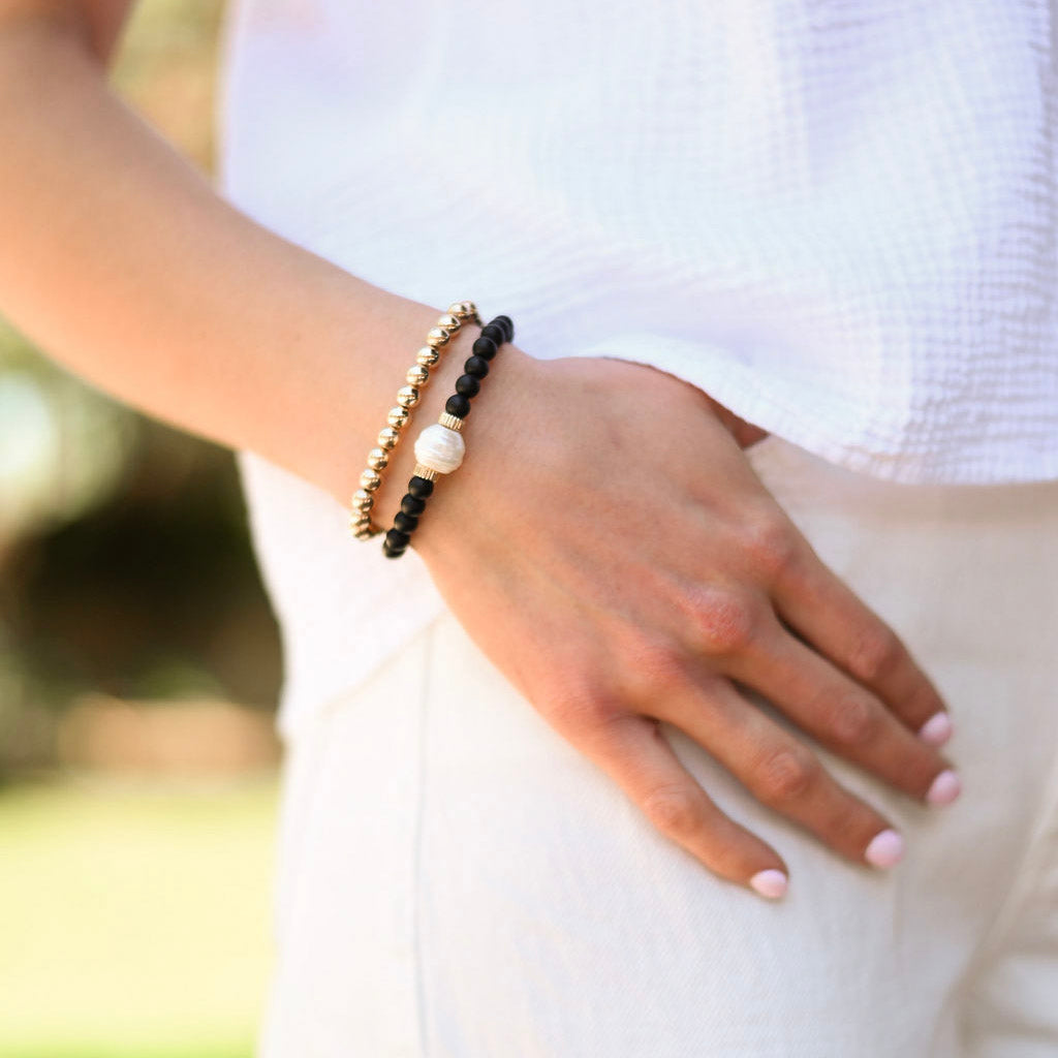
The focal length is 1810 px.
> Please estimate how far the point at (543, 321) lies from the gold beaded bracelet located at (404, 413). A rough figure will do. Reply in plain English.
Around 49mm.
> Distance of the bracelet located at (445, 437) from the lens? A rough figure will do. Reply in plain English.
Somewhere near 404mm.
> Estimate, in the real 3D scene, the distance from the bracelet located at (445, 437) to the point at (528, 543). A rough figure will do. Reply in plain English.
Approximately 31mm.
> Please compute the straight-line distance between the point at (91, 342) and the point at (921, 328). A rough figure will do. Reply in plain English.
Somewhere around 202mm.
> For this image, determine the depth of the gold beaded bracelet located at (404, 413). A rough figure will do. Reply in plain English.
I'd estimate 412mm.
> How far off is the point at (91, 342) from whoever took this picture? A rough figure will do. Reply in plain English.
451mm or so.
